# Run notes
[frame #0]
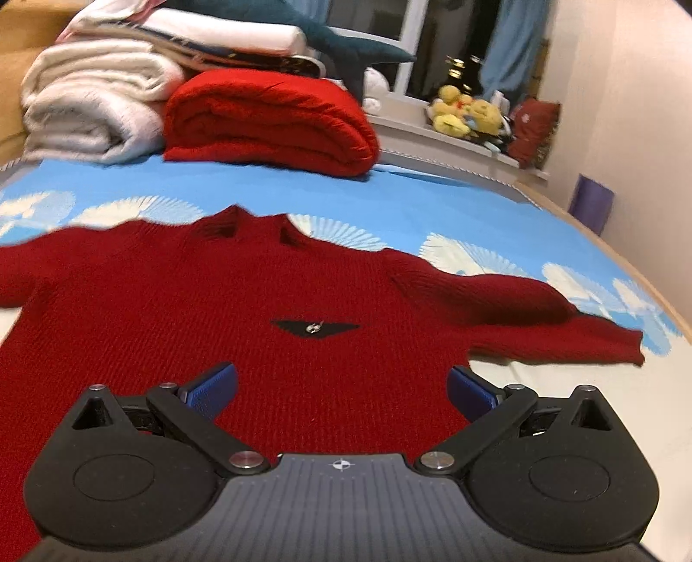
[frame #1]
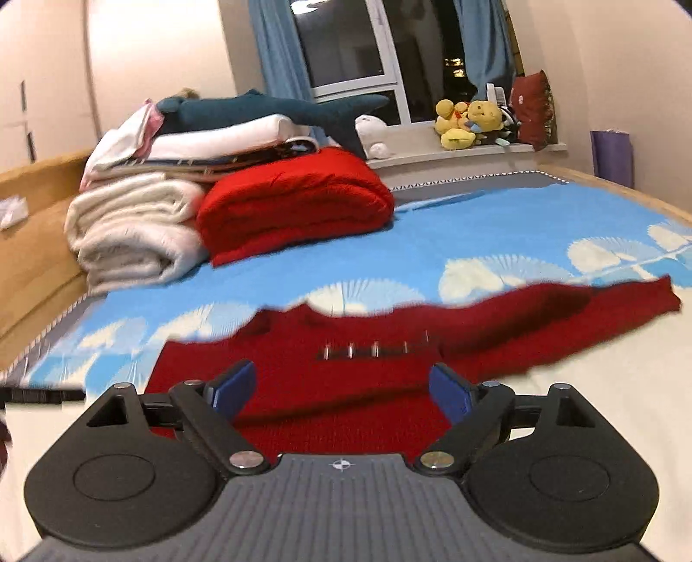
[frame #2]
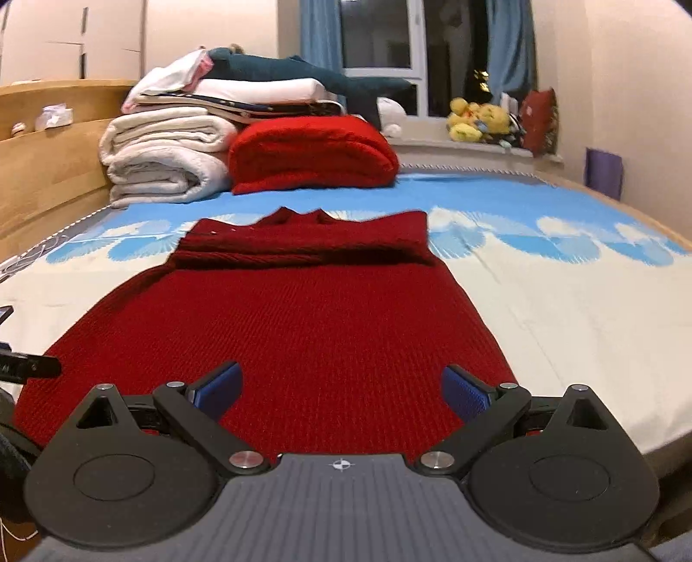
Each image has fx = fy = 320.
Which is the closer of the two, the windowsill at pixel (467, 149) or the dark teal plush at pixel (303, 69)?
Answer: the dark teal plush
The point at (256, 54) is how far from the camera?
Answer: 1267 millimeters
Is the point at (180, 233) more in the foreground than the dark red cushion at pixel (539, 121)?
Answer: yes
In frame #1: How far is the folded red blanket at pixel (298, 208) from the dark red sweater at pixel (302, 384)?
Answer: 602 millimeters
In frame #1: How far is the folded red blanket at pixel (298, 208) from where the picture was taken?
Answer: 884 millimeters
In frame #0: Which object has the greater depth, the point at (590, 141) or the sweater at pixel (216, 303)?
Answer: the point at (590, 141)
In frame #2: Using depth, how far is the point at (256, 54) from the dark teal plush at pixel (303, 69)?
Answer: 466 millimeters
